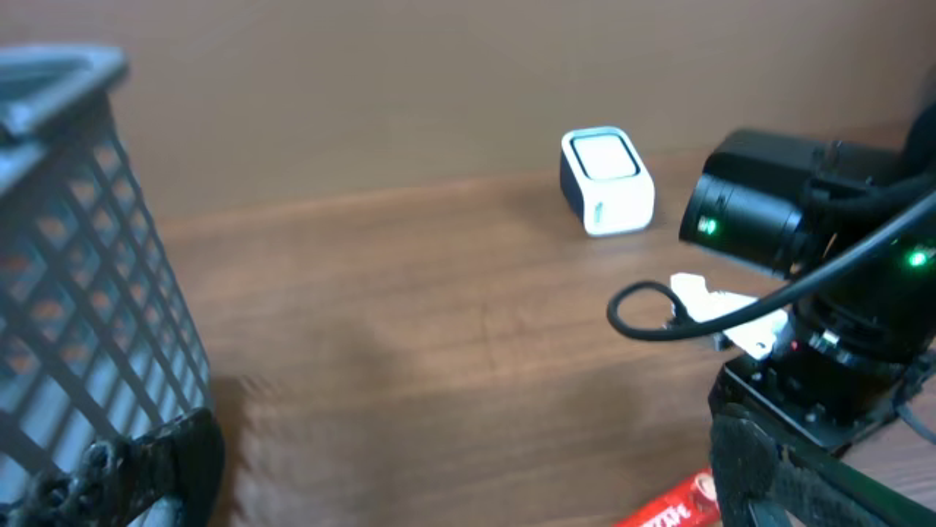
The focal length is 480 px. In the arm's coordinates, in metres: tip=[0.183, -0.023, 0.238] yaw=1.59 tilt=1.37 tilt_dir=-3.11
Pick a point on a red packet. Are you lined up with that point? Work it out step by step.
Red packet: pixel (683, 507)
Spot straight below the gripper: below the image
Offset right in the image ≈ 0.132 m
Offset up in the image ≈ 0.095 m
Image right, in the arm's axes = (cos(yaw), sin(yaw)) = (cos(1.59), sin(1.59)) = (-0.019, 1.000)
Image up, in the arm's axes = (-sin(yaw), cos(yaw)) = (-1.000, -0.019)
Move = offset right × image right + offset up × image up = 0.132 × (-0.019, 1.000) + 0.095 × (-1.000, -0.019) = (-0.098, 0.130) m
New position = tip + move = (0.183, -0.023) + (-0.098, 0.130) = (0.085, 0.107) m
Length of the move = √((-0.098)² + 0.130²) = 0.163 m
Lined up (within 0.02 m)? 0.163 ≥ 0.02, so no
